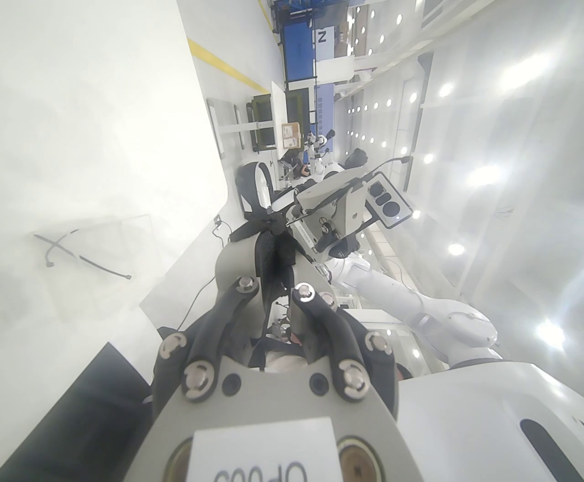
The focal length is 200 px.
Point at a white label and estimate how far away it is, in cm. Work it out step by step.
Pixel: (297, 451)
Edge pixels: (192, 449), (336, 449)
Apparent size = 336 − 192 = 144 px
Physical size ≈ 3.4 cm
Depth = focal length × physical size / apparent size = 200 × 3.4 / 144 = 4.7 cm
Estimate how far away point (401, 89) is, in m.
5.126
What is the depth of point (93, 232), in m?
0.233
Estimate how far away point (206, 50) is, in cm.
177.2
